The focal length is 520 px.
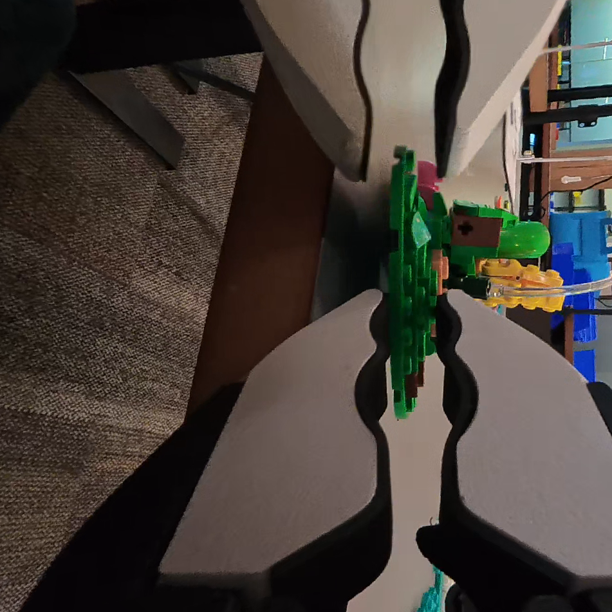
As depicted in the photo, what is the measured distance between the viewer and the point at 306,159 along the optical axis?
0.513 feet

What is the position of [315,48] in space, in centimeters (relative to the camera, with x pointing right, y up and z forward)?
(0.4, 5.2, 11.1)

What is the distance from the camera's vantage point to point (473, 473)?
0.072m

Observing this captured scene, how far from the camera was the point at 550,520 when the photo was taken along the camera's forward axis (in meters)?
0.063

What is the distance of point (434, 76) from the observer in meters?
0.267

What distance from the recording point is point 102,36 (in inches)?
34.28

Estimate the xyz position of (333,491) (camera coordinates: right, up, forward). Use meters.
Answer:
(0.005, -0.027, 0.074)

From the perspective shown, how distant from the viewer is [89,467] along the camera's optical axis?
0.991 m

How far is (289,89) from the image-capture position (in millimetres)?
122

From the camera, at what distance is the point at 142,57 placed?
34.53 inches

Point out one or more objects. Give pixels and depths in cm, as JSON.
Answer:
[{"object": "brown block", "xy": [475, 232], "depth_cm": 16.3}, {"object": "plate", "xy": [408, 246], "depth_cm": 12.7}]
